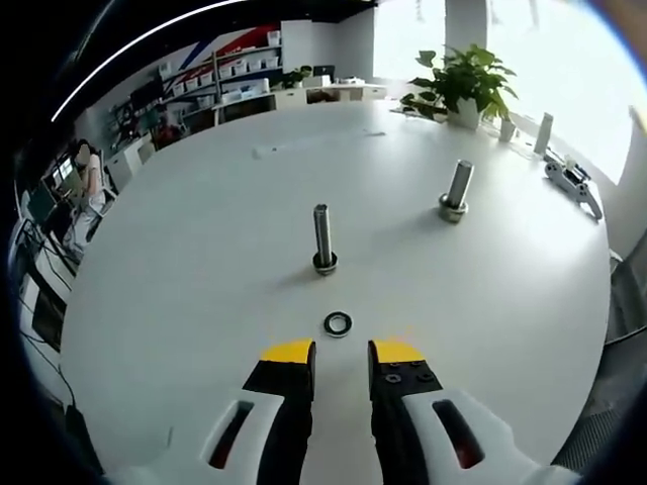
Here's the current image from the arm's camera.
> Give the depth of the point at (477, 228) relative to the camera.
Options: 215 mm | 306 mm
215 mm
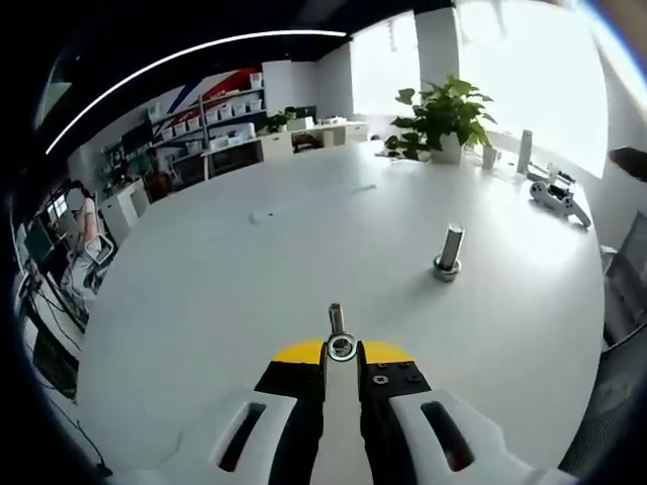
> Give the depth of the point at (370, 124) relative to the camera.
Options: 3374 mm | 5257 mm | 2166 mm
3374 mm
